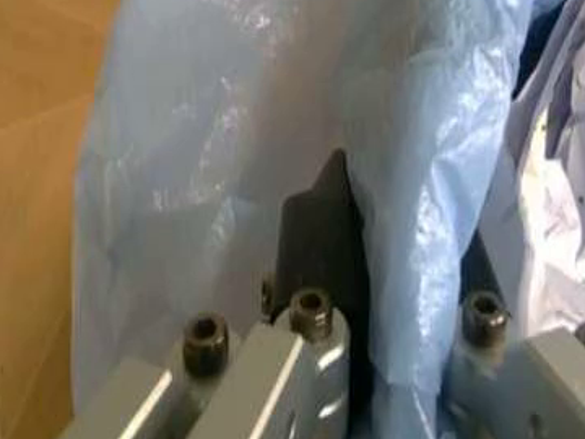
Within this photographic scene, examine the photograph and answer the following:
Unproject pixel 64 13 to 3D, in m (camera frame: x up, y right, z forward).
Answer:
(0.150, -0.220, 0.513)

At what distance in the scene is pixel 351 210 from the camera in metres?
0.113

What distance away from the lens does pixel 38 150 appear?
1.530 ft

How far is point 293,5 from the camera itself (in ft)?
0.520

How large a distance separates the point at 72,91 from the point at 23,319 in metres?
0.159

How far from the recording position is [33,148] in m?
0.467

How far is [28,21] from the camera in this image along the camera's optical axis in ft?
1.661

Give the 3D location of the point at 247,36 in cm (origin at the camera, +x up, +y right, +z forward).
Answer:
(4.2, -1.3, 15.9)

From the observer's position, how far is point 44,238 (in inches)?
17.44

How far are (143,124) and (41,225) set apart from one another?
33.1 centimetres

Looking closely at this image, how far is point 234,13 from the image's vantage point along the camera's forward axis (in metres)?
0.160

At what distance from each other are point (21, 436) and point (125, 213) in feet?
0.994

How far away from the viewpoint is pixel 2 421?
39.7cm

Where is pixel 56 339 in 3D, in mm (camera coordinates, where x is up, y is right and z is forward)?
(-68, -181, 420)

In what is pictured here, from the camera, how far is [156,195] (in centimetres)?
15.6
